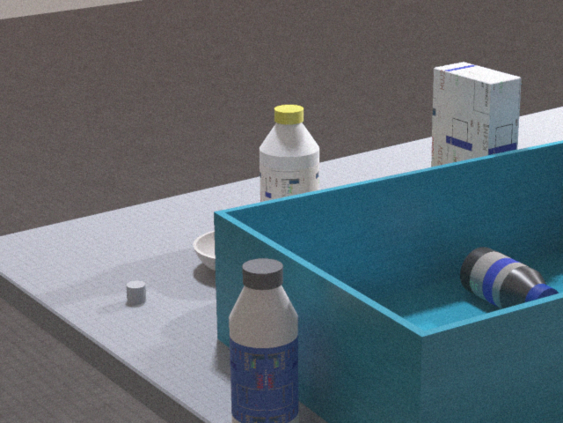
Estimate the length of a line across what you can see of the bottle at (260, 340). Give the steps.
Actual size: about 5.1 cm
Edge pixels: (230, 341), (297, 340)
Size in pixels = sqrt((297 - 230)^2 + (341 - 340)^2) = 67 px
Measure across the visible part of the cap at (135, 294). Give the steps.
Actual size: about 2.2 cm
Edge pixels: (135, 281), (135, 304)
Size in pixels = 304 - 281 = 23 px
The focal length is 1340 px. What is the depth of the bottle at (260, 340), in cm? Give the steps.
Distance = focal length * actual size / size in pixels = 1340 * 5.1 / 67 = 102.0 cm
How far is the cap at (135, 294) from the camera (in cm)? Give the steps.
Distance = focal length * actual size / size in pixels = 1340 * 2.2 / 23 = 128.2 cm
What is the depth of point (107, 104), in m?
4.412
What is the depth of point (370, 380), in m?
0.975
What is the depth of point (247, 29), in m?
5.514
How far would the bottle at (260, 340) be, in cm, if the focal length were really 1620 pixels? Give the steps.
Distance = focal length * actual size / size in pixels = 1620 * 5.1 / 67 = 123.3 cm
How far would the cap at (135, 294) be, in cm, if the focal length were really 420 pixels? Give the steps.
Distance = focal length * actual size / size in pixels = 420 * 2.2 / 23 = 40.2 cm
